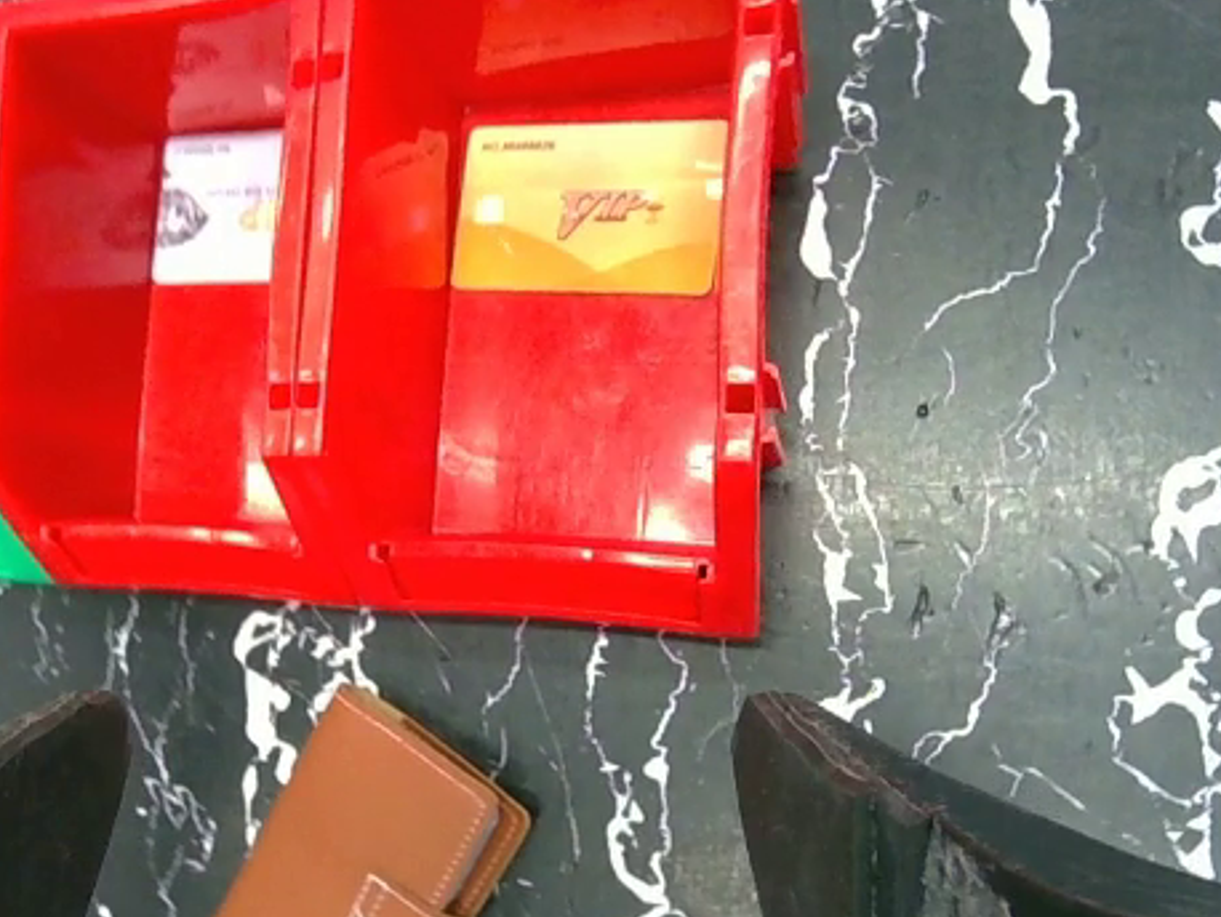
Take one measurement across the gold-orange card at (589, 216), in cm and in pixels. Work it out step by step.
True size ≈ 5.3 cm
Edge pixels: (588, 292), (592, 125)
Apparent size = sqrt((592 - 588)^2 + (292 - 125)^2) = 167 px
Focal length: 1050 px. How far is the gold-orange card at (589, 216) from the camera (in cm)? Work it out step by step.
Depth = focal length * true size / apparent size = 1050 * 5.3 / 167 = 33.3 cm
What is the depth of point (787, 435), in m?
0.313
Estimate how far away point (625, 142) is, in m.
0.327
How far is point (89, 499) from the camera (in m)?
0.364
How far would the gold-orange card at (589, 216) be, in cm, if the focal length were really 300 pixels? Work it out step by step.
Depth = focal length * true size / apparent size = 300 * 5.3 / 167 = 9.5 cm
